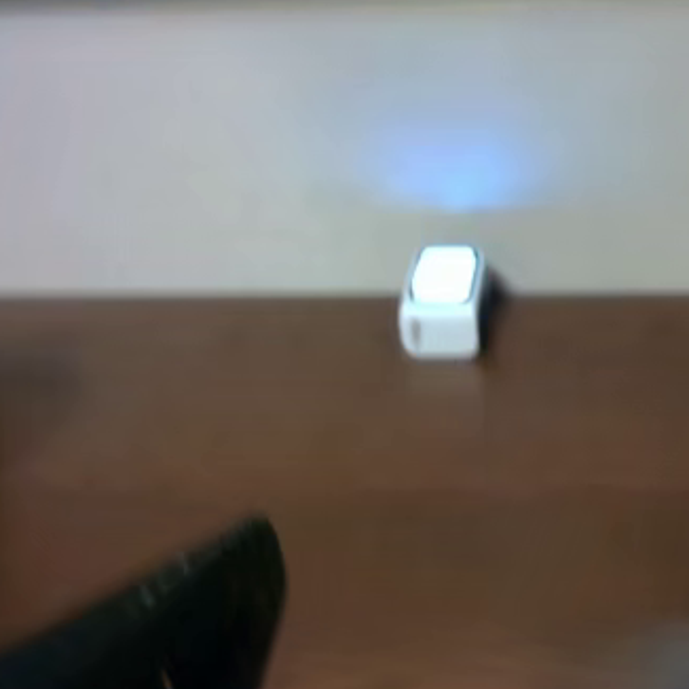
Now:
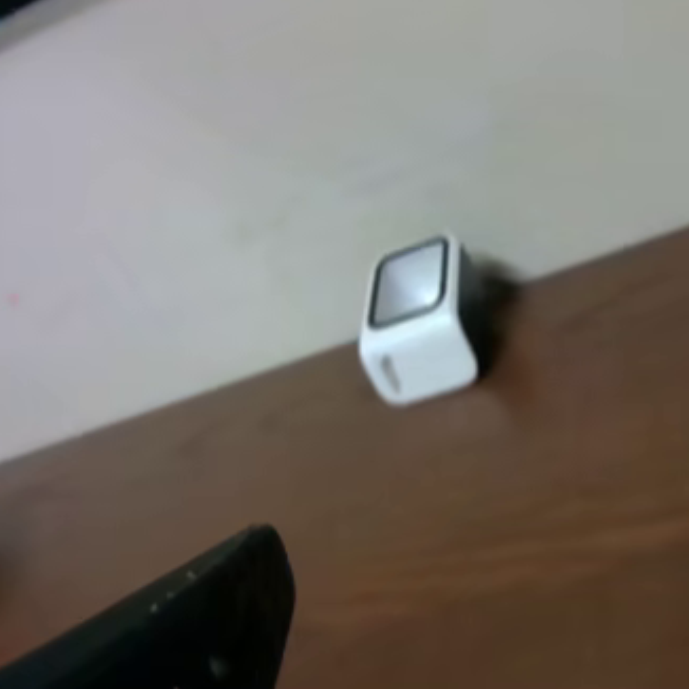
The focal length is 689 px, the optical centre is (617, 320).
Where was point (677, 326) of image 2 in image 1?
[616, 361]
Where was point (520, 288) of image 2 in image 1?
[509, 298]
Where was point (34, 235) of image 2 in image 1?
[152, 142]
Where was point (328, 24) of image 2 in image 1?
[447, 89]
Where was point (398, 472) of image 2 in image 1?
[414, 401]
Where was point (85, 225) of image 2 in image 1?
[198, 149]
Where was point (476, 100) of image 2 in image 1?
[527, 170]
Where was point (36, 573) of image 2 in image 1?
[107, 398]
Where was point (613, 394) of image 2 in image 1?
[569, 392]
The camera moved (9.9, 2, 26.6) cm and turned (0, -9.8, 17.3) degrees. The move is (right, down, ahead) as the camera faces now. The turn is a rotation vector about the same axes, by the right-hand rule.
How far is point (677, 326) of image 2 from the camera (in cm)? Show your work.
Same point in image 1: (616, 361)
Lens distortion: small
With the camera's turn undone = (616, 361) rotated by (0, 9.8, -17.3) degrees = (746, 342)
Parallax in x = 746 − 677 = 69 px
Pixels from centre = 746 − 617 = 129 px
Depth = (focal length × move right − pixels from centre × move ahead) ÷ parallax = (689 × 9.9 − 129 × 26.6) ÷ 69 = (6821.1 − 3431.4) ÷ 69 = 3389.7 ÷ 69 = 49.1 cm
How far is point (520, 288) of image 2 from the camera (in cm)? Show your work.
Same point in image 1: (509, 298)
Lens distortion: small
With the camera's turn undone = (509, 298) rotated by (0, 9.8, -17.3) degrees = (624, 313)
Parallax in x = 624 − 520 = 104 px
Pixels from centre = 624 − 617 = 7 px
Depth = (focal length × move right − pixels from centre × move ahead) ÷ parallax = (689 × 9.9 − 7 × 26.6) ÷ 104 = (6821.1 − 186.2) ÷ 104 = 6634.9 ÷ 104 = 63.8 cm
